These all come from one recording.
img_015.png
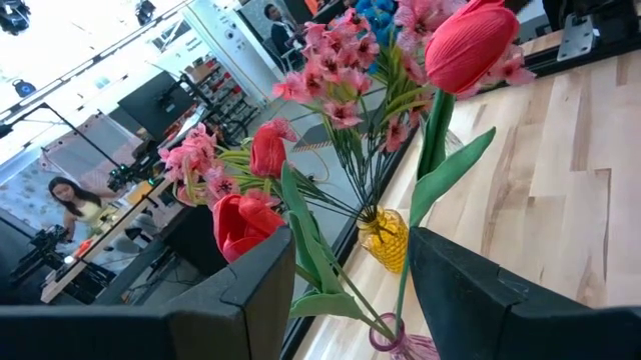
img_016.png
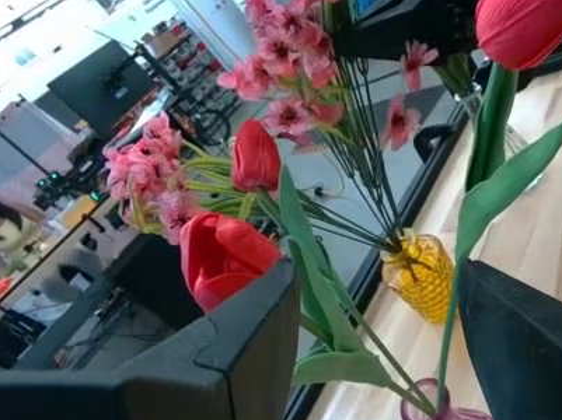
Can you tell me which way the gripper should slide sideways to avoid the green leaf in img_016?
left

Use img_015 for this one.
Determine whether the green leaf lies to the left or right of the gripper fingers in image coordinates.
right

